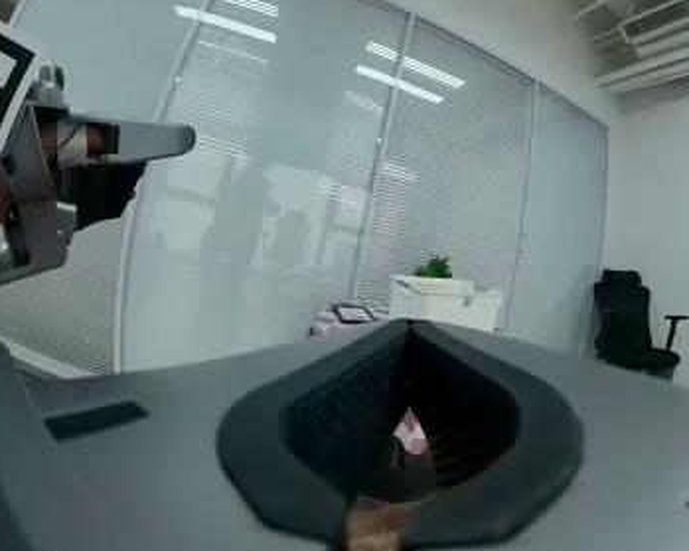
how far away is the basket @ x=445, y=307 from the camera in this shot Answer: 0.91 m
